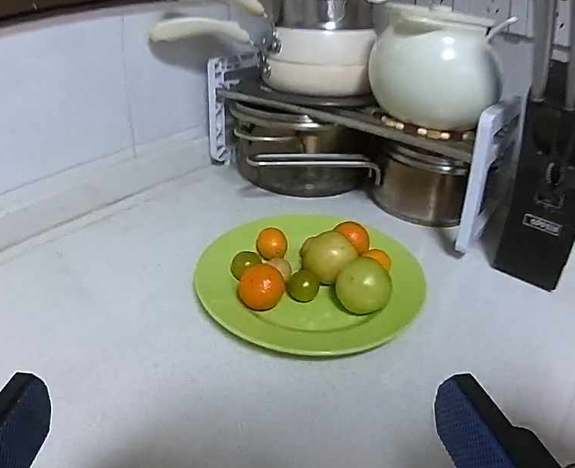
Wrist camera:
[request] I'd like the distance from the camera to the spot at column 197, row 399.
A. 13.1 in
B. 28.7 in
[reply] A. 13.1 in
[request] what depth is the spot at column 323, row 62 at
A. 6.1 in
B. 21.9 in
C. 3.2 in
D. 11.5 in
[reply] B. 21.9 in
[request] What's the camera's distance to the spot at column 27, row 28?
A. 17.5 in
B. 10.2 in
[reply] A. 17.5 in
